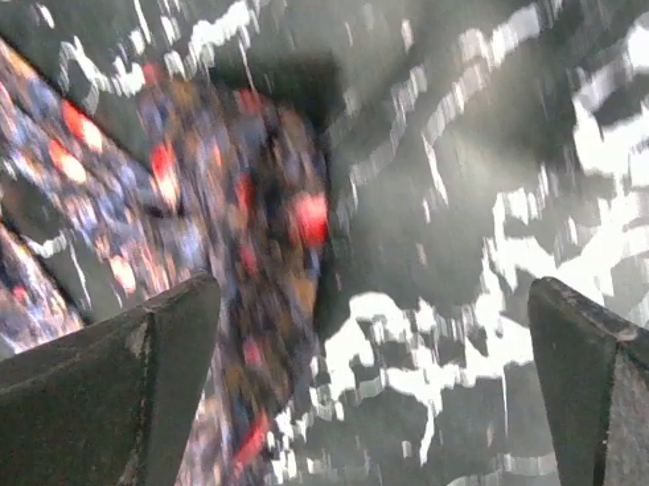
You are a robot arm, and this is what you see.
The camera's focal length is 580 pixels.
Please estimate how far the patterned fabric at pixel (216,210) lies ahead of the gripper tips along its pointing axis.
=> Around 2.6 centimetres
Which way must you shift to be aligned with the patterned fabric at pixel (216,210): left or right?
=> Left
